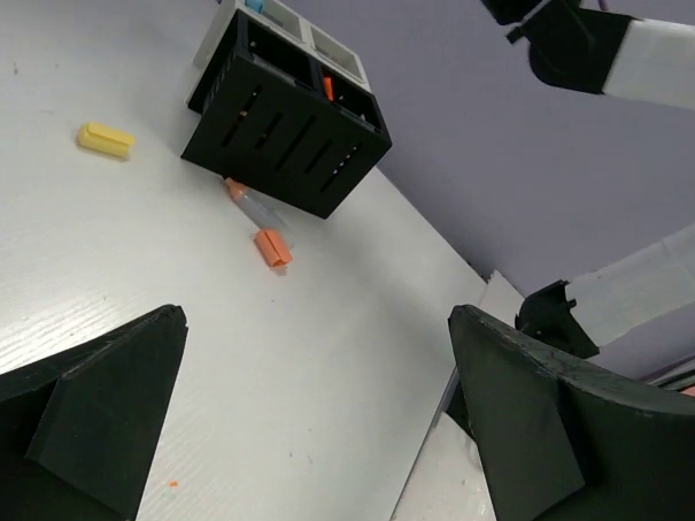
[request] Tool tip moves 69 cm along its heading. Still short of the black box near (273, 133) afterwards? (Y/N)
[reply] N
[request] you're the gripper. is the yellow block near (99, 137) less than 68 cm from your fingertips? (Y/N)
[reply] Y
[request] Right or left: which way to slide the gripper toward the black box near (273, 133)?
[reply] Confirmed: left.
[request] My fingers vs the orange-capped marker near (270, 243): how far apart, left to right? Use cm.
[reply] About 5.7 cm to the left.
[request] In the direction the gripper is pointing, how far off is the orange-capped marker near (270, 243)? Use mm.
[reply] The orange-capped marker near (270, 243) is 218 mm ahead.
